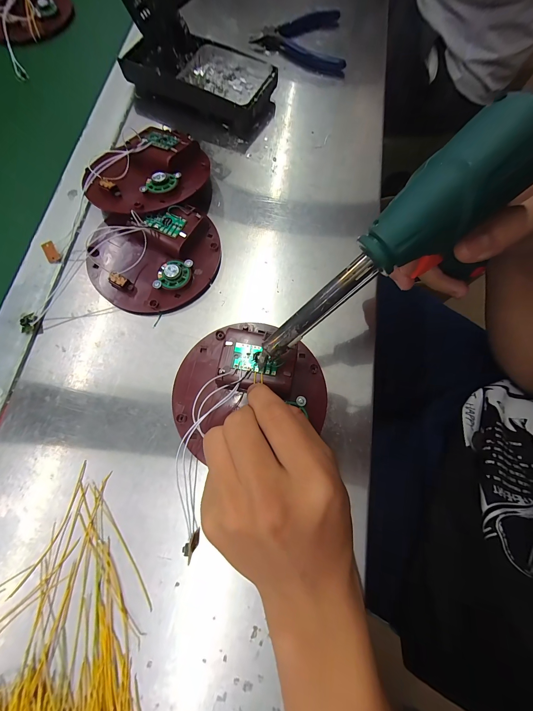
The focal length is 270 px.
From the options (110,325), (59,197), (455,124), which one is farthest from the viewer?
(455,124)

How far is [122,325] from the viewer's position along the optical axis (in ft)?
0.776

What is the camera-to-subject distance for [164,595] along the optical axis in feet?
0.595

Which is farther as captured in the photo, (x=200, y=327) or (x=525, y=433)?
(x=525, y=433)

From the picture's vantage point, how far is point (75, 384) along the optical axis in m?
0.221

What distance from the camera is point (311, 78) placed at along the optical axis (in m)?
0.340

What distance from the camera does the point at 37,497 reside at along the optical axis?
0.197 meters

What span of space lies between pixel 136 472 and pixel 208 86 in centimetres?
42.6

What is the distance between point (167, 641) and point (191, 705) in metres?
0.037

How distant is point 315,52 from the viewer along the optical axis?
1.122 feet

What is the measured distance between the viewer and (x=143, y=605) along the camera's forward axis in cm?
18.0

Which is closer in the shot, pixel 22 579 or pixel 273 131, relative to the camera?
pixel 22 579

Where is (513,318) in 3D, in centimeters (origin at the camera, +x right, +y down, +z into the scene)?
(26.4, -4.0, 28.5)

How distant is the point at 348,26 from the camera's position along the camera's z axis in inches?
14.92

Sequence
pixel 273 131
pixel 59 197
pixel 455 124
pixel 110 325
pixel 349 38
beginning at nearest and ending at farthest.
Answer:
pixel 110 325 → pixel 59 197 → pixel 273 131 → pixel 349 38 → pixel 455 124

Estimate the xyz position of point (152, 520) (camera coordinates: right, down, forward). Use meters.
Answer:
(-0.083, 0.120, 0.193)

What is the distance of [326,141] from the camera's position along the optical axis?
11.94 inches

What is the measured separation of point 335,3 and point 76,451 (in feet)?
2.054

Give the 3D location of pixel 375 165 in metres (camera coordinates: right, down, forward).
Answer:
(0.126, -0.219, 0.308)

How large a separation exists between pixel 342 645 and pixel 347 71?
1.866ft

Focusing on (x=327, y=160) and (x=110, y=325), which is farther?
(x=327, y=160)

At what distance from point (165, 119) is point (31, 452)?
0.391 meters

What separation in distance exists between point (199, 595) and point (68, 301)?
259mm
